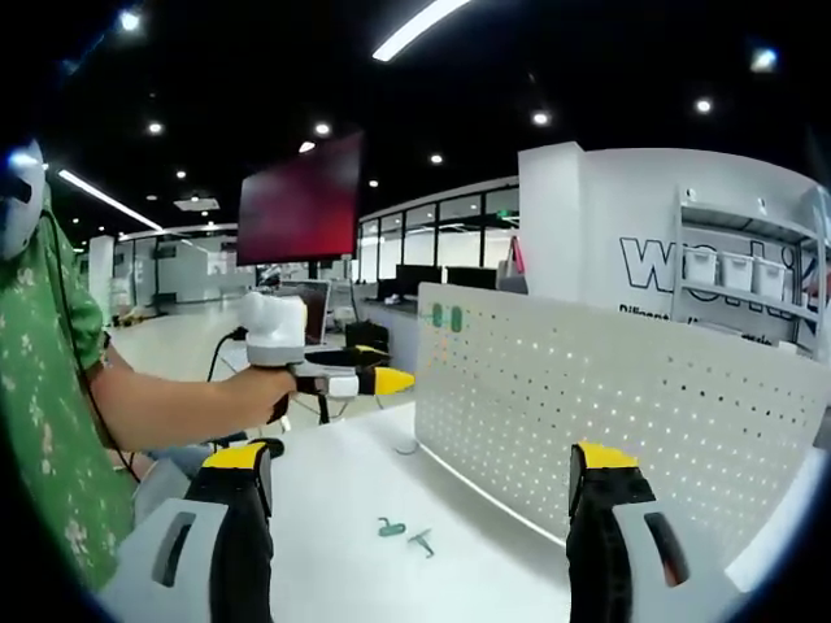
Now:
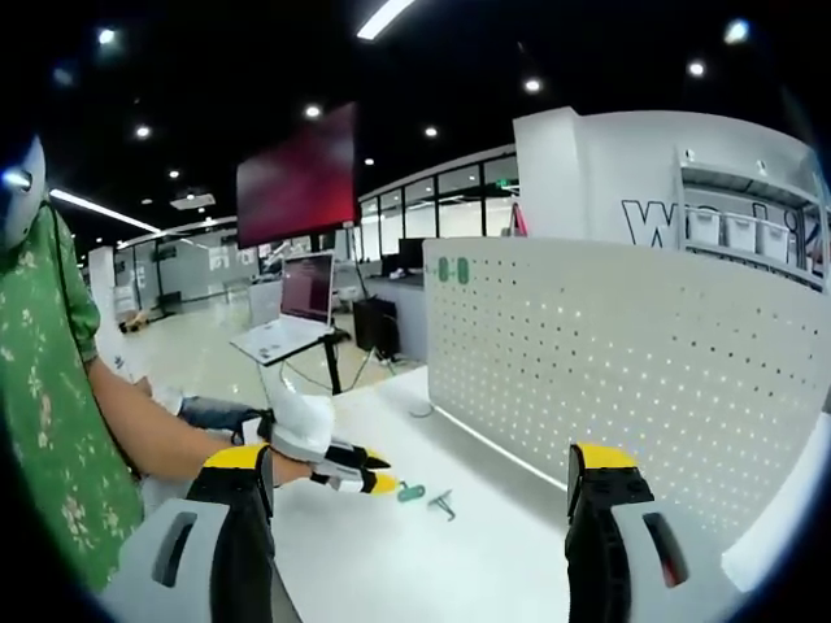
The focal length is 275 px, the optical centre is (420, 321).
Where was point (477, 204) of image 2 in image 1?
[476, 233]
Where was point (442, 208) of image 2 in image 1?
[441, 235]
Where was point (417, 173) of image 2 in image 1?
[419, 198]
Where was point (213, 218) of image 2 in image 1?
[215, 223]
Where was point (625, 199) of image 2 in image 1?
[623, 236]
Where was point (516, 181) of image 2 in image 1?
[516, 212]
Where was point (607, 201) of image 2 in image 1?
[605, 238]
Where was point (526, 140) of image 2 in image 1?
[529, 174]
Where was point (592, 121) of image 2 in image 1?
[597, 157]
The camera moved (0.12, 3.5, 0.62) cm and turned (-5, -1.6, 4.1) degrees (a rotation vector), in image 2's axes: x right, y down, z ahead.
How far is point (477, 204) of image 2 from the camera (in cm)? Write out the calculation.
In image 1: (476, 233)
Lens distortion: too large to triangulate
Depth ~ 393.2 cm
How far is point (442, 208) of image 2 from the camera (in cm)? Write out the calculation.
In image 1: (441, 235)
Lens distortion: small
With the camera's turn undone = (441, 235) rotated by (5, 1.6, -4.1) degrees = (442, 206)
Disparity in y = 206 - 208 = -2 px, too small to triangulate
Depth ~ 452.6 cm
